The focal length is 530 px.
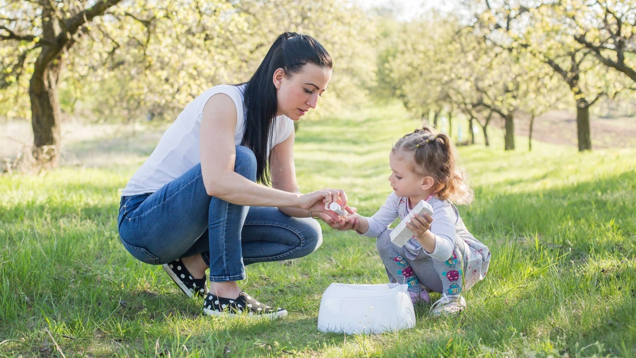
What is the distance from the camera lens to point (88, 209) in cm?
516

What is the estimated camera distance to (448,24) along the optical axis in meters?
16.6

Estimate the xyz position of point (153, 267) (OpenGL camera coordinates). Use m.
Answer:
(-1.07, -0.57, -3.41)

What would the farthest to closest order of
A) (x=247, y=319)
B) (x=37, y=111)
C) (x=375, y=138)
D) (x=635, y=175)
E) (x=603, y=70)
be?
(x=375, y=138)
(x=603, y=70)
(x=37, y=111)
(x=635, y=175)
(x=247, y=319)

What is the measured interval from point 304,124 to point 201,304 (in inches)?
1240

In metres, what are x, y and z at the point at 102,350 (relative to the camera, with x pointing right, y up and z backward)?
(-0.96, -0.76, -2.35)

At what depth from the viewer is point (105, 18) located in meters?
8.55

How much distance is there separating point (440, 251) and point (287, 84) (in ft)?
3.87

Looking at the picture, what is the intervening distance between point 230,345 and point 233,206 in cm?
69

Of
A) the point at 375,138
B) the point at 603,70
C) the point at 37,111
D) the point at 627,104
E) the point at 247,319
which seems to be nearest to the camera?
the point at 247,319

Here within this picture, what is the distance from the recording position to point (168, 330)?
2555 mm

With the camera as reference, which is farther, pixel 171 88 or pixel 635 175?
pixel 171 88

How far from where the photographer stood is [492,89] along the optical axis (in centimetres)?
1816

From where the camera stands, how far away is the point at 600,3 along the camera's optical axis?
8336 mm

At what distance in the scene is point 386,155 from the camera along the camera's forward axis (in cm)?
1862

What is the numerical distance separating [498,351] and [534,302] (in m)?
0.63

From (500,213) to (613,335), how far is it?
2581mm

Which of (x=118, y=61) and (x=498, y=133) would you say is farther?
(x=498, y=133)

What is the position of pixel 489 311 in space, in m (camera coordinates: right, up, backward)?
(0.82, -0.64, -2.53)

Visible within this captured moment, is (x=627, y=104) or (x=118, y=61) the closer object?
(x=118, y=61)

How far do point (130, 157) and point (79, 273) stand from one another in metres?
13.0

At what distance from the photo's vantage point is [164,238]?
2.77 metres

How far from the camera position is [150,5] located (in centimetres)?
715
